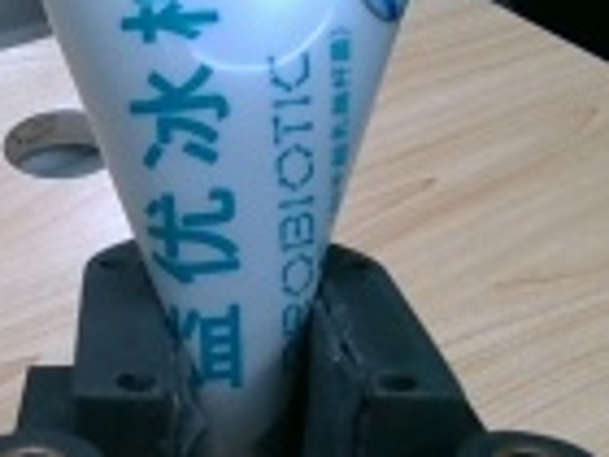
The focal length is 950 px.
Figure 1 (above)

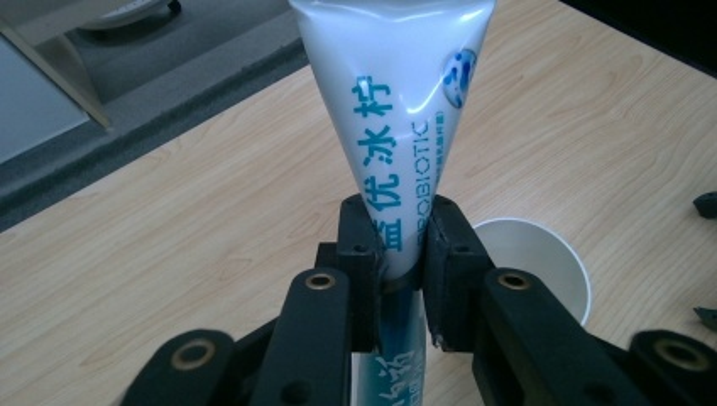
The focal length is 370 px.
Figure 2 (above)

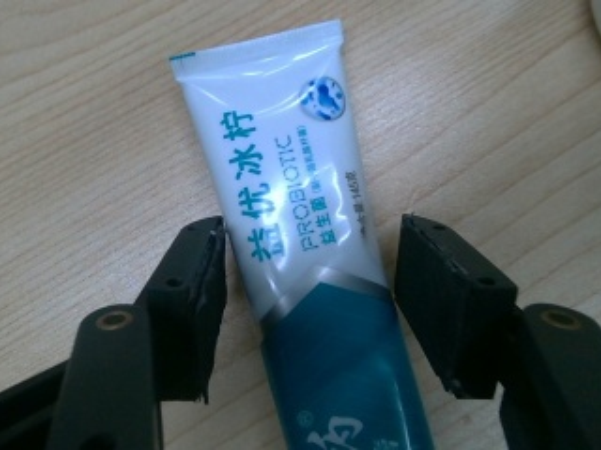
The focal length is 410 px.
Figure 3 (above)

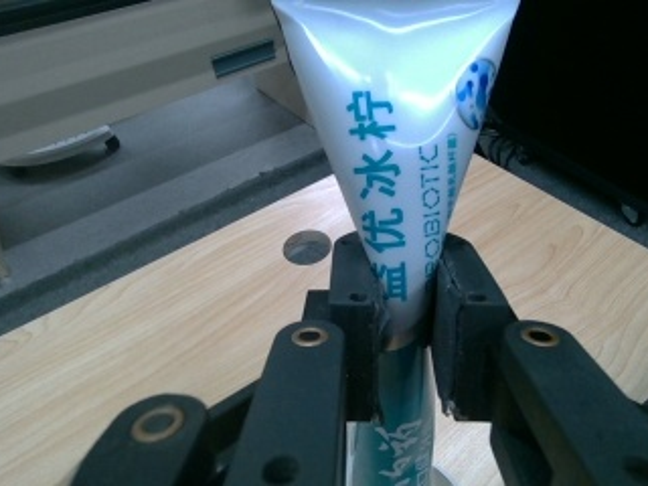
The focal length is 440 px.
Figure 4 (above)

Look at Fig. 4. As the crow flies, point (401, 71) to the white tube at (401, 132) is 10 millimeters.
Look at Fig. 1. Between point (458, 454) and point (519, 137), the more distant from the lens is point (519, 137).
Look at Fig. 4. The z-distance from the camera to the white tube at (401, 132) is 73 millimeters.
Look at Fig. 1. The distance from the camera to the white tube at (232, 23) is 75 millimeters.
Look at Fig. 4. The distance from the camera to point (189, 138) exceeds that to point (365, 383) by 1713 millimeters.
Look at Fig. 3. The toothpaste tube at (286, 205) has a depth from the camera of 97 millimeters.
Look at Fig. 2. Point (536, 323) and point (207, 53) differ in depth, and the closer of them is point (536, 323).
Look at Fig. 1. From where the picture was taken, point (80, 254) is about 328 millimeters away.
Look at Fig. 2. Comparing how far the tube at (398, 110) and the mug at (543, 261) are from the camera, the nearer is the tube.
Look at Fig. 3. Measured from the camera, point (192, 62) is 103 millimeters away.
